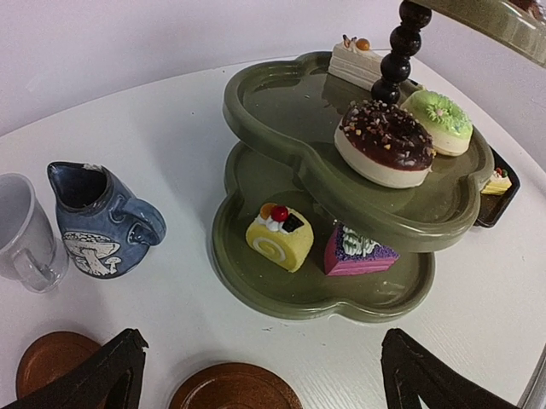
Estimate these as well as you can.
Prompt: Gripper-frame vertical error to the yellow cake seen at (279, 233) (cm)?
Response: 4.4 centimetres down

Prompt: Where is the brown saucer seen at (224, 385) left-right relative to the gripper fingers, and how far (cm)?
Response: 3.2 centimetres to the left

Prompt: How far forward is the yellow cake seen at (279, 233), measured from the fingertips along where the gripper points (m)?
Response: 0.148 metres

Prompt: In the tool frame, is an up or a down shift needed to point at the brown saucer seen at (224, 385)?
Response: Down

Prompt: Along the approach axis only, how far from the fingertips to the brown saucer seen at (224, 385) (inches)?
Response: 2.2 inches

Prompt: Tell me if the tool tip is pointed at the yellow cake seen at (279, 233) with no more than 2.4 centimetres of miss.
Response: No

